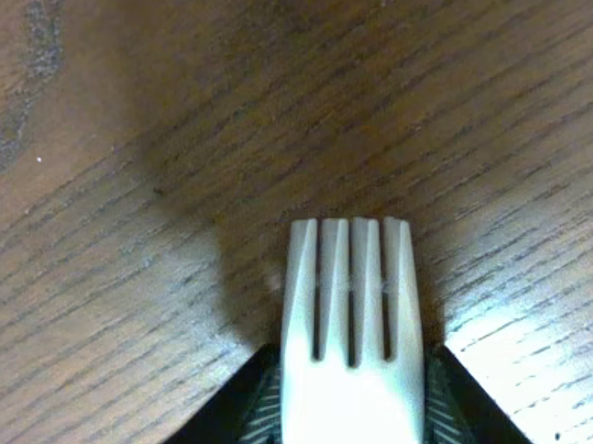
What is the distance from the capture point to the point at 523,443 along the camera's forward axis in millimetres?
60

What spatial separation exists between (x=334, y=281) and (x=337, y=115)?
2.8 centimetres

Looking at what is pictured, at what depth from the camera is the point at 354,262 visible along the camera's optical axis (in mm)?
83

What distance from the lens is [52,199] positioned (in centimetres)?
8.9

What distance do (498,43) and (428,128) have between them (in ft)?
0.052

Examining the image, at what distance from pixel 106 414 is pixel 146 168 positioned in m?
0.057

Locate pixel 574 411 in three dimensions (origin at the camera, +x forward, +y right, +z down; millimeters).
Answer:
(94, 56, 38)

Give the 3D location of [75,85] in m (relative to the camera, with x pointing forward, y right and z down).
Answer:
(0.080, -0.034, -0.021)

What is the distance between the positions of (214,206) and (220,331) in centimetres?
2.6

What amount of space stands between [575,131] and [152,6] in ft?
0.219

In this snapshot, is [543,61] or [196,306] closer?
[543,61]

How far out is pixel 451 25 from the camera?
2.68 inches

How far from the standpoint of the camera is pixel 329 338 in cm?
8.4

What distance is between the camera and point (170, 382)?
0.103 meters

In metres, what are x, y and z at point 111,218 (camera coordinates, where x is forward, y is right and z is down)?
(0.089, -0.032, -0.001)

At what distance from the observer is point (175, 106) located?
0.259 ft

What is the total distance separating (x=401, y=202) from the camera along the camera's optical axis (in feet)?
0.264

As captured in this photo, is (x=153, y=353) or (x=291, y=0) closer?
(x=291, y=0)

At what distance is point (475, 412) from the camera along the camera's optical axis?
67 mm

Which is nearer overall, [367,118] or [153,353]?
[367,118]
